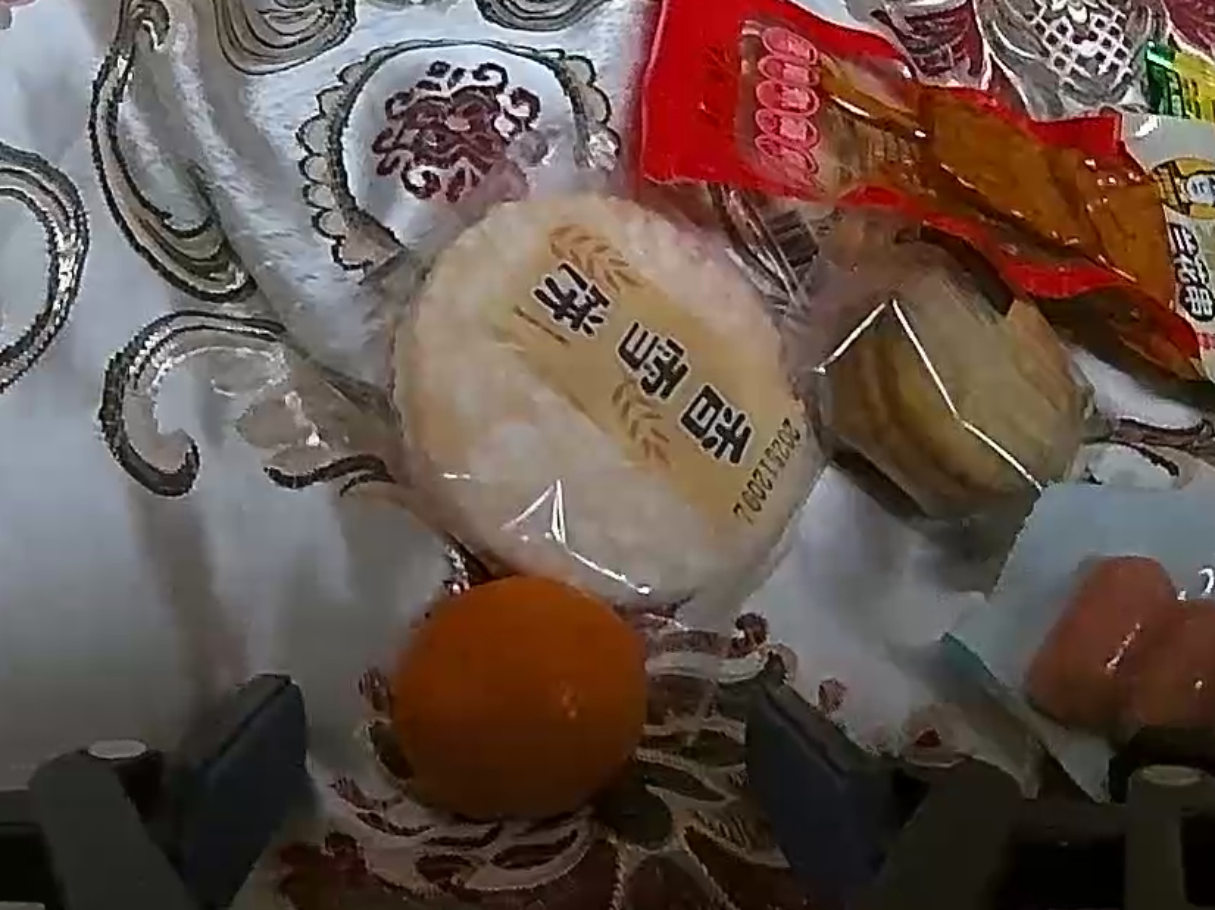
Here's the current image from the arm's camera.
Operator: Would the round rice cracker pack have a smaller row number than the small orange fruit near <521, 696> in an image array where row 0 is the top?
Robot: yes
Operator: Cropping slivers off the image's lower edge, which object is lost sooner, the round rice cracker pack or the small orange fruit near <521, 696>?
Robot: the small orange fruit
